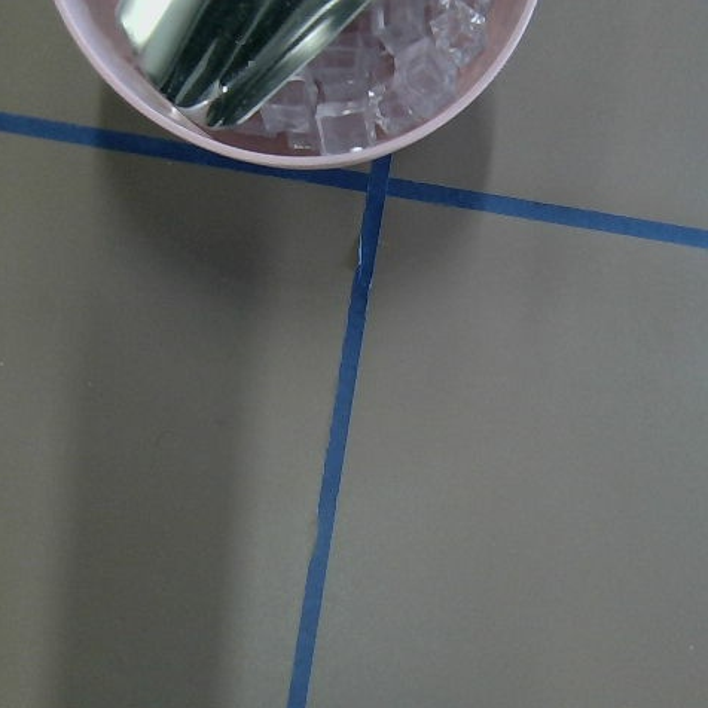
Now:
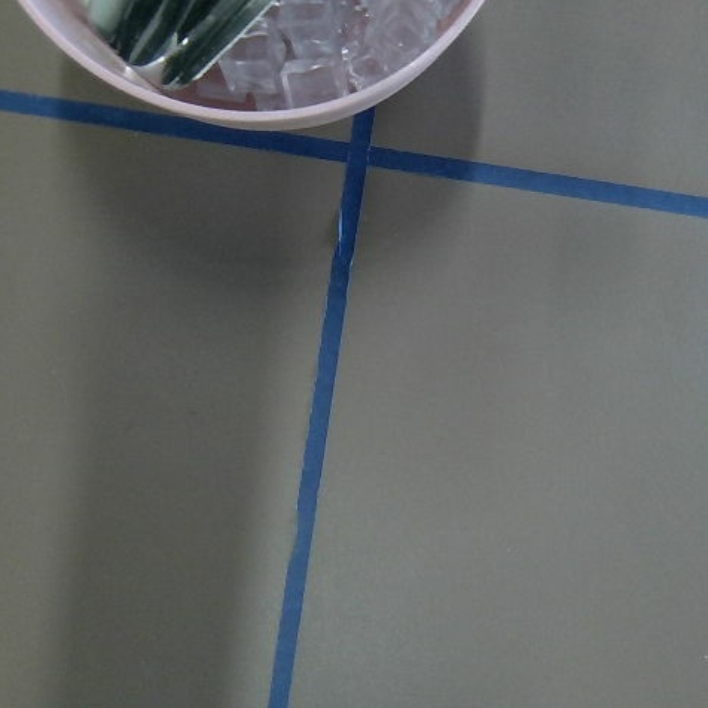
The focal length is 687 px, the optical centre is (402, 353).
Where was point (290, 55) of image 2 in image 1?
[322, 97]
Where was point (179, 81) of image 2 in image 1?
[223, 123]
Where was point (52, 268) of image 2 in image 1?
[90, 287]
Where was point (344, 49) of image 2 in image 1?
[370, 92]
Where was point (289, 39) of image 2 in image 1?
[320, 82]
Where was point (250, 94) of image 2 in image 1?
[283, 132]
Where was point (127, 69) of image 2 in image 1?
[173, 110]
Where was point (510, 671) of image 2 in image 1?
[513, 662]
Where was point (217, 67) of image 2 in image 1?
[259, 111]
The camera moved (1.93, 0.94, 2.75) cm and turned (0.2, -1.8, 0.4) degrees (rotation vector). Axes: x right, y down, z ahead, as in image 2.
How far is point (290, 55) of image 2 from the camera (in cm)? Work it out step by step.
In image 1: (322, 97)
Lens distortion: small
With the camera's turn undone = (322, 97) rotated by (-0.2, 1.8, -0.4) degrees = (342, 101)
Shift in x = 342 − 290 = 52 px
Pixels from centre = 342 − 402 = -60 px
Depth = (focal length × move right − pixels from centre × move ahead) ÷ shift = (687 × 1.93 − (-60) × 2.75) ÷ 52 = (1325.91 − (-165)) ÷ 52 = 1490.91 ÷ 52 = 28.7 cm
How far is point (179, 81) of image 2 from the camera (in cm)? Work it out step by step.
In image 1: (223, 123)
Lens distortion: small
With the camera's turn undone = (223, 123) rotated by (-0.2, 1.8, -0.4) degrees = (244, 129)
Shift in x = 244 − 179 = 65 px
Pixels from centre = 244 − 402 = -158 px
Depth = (focal length × move right − pixels from centre × move ahead) ÷ shift = (687 × 1.93 − (-158) × 2.75) ÷ 65 = (1325.91 − (-434.5)) ÷ 65 = 1760.41 ÷ 65 = 27.1 cm
